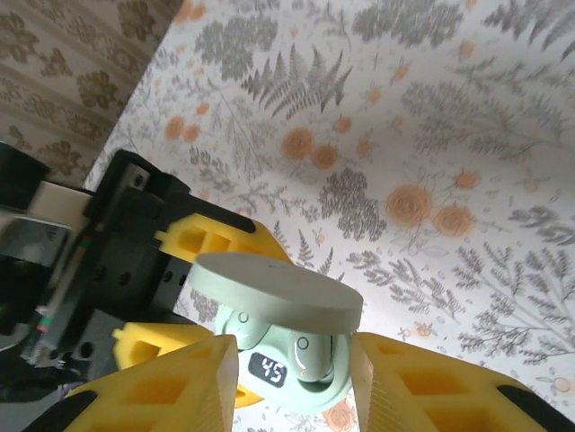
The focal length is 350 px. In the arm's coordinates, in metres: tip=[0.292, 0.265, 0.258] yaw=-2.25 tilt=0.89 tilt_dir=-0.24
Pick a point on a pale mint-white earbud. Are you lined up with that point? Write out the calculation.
Pale mint-white earbud: pixel (248, 328)
Going straight down, the gripper lands at: (333, 346)
Gap right in the picture ≈ -0.031 m
Gap up in the picture ≈ 0.006 m
Picture right, in the arm's axes = (cos(yaw), sin(yaw)) = (cos(-2.25), sin(-2.25)) = (-0.628, -0.778)
Picture up, in the arm's axes = (-sin(yaw), cos(yaw)) = (0.778, -0.628)
Move = gap right · picture right + gap up · picture up = -0.031 · (-0.628, -0.778) + 0.006 · (0.778, -0.628) = (0.024, 0.020) m
Target = tip + move = (0.292, 0.265) + (0.024, 0.020) = (0.316, 0.285) m
Length of the move = √(0.024² + 0.020²) = 0.031 m
Lined up (within 0.02 m)? 0.031 ≥ 0.02, so no
